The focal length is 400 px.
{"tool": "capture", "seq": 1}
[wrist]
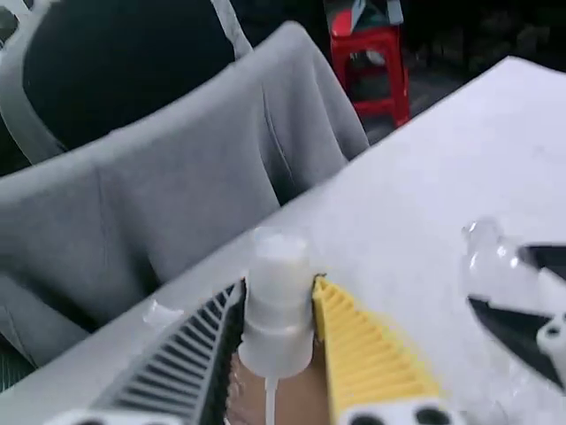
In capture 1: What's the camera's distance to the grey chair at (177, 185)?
About 0.478 m

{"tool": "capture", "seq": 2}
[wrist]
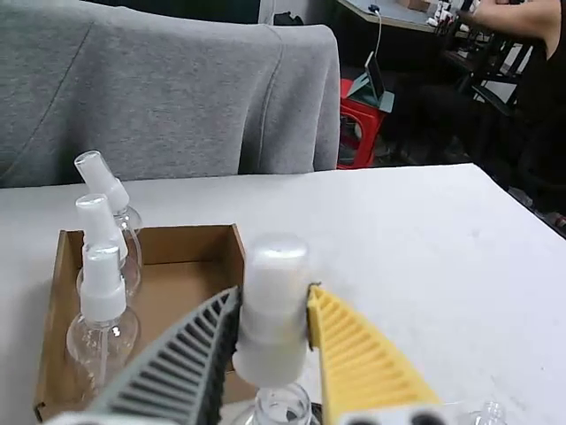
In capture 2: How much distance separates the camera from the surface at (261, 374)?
About 0.127 m

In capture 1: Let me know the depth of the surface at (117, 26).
About 0.623 m

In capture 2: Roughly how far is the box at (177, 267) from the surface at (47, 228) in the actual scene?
About 0.149 m

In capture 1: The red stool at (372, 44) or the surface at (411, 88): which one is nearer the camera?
The red stool at (372, 44)

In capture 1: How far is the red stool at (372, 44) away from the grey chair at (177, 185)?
About 1.586 m

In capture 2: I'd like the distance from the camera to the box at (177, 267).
About 0.415 m

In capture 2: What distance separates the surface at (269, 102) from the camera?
About 0.527 m

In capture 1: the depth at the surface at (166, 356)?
About 0.089 m

